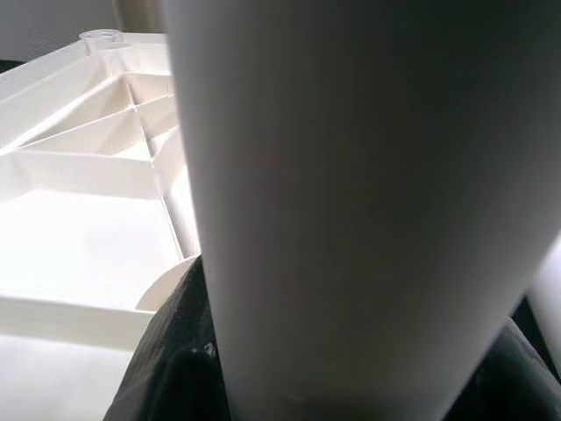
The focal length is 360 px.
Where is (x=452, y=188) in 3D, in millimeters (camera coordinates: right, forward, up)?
(22, 46, 2)

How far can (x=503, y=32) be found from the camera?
0.125 feet

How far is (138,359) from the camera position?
0.196ft

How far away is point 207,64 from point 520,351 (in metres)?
0.069

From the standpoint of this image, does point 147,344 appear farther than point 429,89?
Yes

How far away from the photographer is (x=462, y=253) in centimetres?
5.1

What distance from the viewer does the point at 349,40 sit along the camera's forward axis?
0.040 meters

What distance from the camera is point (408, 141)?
0.043m

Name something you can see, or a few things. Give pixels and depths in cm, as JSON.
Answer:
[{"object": "leg", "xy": [351, 175], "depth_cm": 4.5}]

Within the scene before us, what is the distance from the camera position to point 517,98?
0.041 metres

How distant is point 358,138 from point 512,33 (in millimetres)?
19

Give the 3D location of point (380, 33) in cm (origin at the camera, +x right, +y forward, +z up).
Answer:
(1.1, 3.9, 1.9)

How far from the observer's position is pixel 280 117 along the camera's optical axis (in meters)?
0.044

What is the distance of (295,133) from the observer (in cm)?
4.4
